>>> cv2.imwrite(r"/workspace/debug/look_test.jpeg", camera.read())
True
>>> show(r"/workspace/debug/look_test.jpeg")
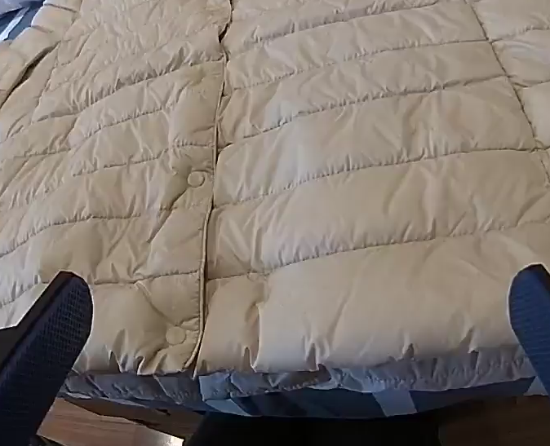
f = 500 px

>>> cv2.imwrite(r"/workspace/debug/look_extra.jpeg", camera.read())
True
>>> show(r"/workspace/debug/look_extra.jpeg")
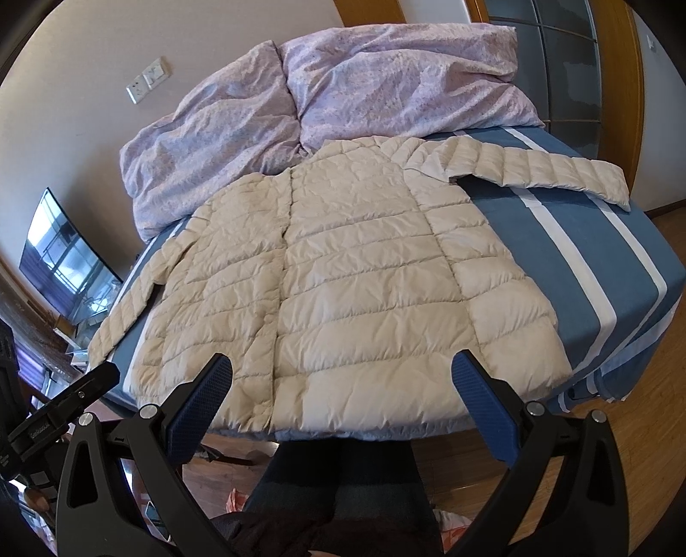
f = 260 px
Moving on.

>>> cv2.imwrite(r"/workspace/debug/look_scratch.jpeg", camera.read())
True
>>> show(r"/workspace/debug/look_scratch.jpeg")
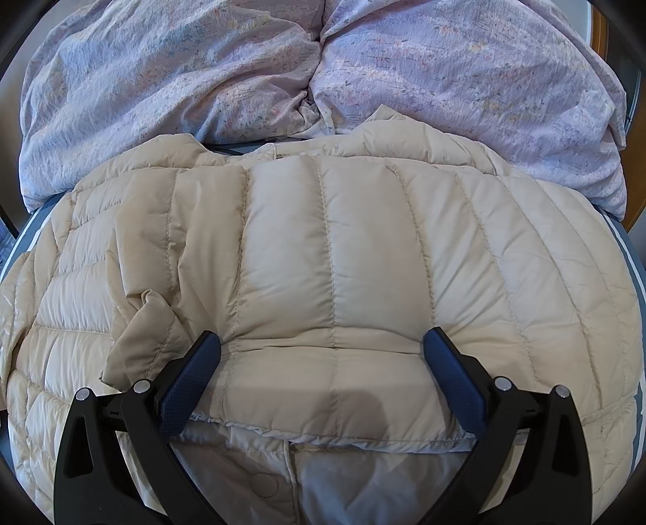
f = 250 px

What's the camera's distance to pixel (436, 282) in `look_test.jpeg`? approx. 20.7 cm
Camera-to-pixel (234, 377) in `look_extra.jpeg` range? approx. 22.7 cm
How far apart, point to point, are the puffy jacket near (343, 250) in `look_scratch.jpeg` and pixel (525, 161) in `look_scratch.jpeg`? approx. 25.4 cm
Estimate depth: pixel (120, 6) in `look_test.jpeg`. approx. 47.0 cm
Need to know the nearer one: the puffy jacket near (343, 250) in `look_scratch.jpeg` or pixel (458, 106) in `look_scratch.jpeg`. the puffy jacket near (343, 250) in `look_scratch.jpeg`
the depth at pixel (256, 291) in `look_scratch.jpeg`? approx. 10.8 cm
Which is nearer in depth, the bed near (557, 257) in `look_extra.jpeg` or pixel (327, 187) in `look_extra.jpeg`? the bed near (557, 257) in `look_extra.jpeg`
